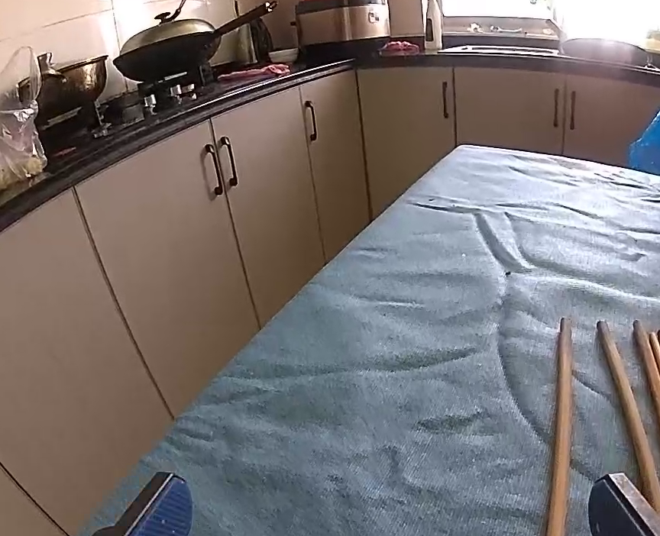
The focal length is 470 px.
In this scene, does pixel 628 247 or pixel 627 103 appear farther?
pixel 627 103

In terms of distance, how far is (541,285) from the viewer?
32.3cm

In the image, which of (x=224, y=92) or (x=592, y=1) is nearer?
(x=224, y=92)

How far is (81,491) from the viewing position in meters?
0.809

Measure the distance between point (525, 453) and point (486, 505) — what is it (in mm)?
38

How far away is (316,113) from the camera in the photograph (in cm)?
144.5

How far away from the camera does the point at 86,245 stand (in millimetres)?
811

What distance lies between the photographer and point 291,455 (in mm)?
222

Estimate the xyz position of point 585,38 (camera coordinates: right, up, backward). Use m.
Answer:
(0.845, 0.848, -1.331)

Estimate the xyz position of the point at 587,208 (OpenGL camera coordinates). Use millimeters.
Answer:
(263, 70, -435)

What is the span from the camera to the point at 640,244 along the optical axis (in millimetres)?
363

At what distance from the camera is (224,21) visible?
172.9cm

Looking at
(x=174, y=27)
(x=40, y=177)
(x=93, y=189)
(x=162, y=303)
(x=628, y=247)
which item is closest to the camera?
(x=628, y=247)

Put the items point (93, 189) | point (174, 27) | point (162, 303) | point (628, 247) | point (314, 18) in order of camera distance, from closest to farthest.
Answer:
point (628, 247), point (93, 189), point (162, 303), point (174, 27), point (314, 18)

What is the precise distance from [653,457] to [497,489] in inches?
3.43

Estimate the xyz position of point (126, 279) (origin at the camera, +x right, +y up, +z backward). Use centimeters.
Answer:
(-42.3, -1.2, -91.1)

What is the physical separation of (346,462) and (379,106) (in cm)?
159.9

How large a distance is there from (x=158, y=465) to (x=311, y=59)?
164.2 centimetres

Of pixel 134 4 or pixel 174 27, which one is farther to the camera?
pixel 134 4

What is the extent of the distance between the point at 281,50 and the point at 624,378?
5.899 feet

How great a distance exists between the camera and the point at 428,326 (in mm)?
299

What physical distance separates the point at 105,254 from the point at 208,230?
305 mm

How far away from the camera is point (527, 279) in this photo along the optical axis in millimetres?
330
